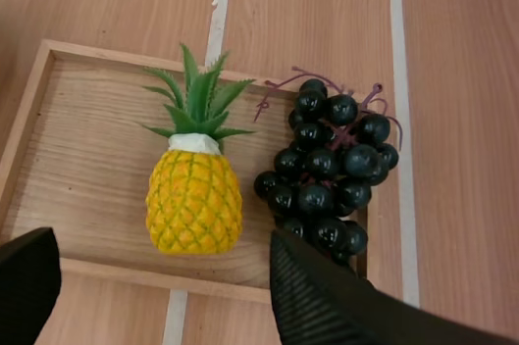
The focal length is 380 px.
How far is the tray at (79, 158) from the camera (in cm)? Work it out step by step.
Real span ≈ 15.8 cm
Edges: (120, 279), (158, 59)
Span in the image = √((158 - 120)² + (279 - 59)²) = 223 px
Depth = focal length · real span / span in the image = 380 · 15.8 / 223 = 26.9 cm
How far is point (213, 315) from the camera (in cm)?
25.6
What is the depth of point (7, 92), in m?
0.295
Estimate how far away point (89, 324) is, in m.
0.248
